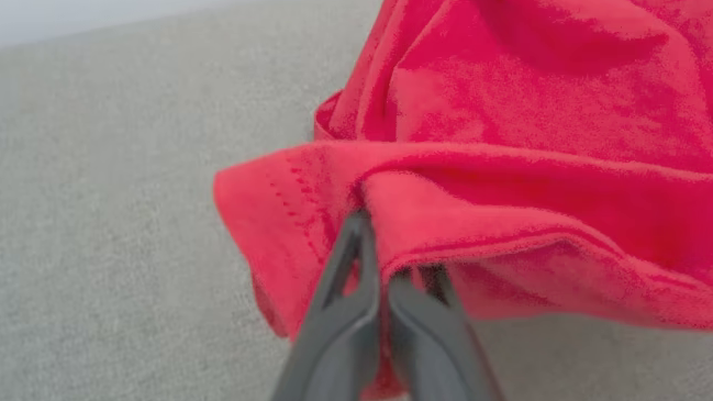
Of pixel column 28, row 84 and pixel column 75, row 343, the one farther from the camera is pixel column 28, row 84.
The z-distance from the camera to pixel column 141, row 313 is 24 centimetres.
The straight-line distance between pixel column 75, row 343 and pixel column 77, row 191 is 8 centimetres.
The distance from the camera to pixel column 586, row 375 is 23 centimetres.
